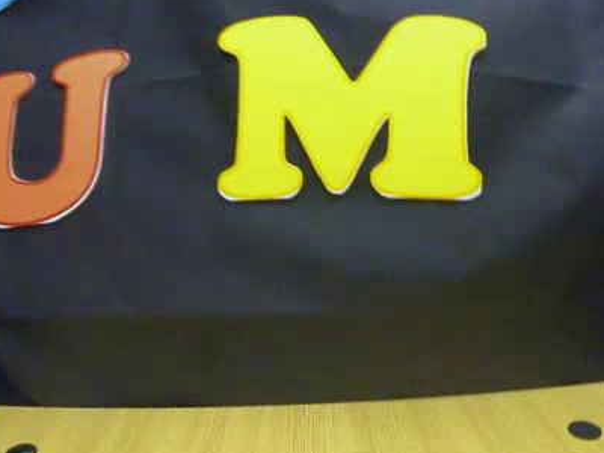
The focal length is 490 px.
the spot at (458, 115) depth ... 44.1 centimeters
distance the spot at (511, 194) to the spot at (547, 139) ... 7.3 centimeters
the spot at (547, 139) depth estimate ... 42.1 centimeters
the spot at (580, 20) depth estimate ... 40.8 centimeters
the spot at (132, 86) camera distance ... 43.0 centimeters
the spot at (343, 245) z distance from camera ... 46.7 centimeters
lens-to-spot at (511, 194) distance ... 43.2 centimeters
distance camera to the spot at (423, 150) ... 44.8 centimeters
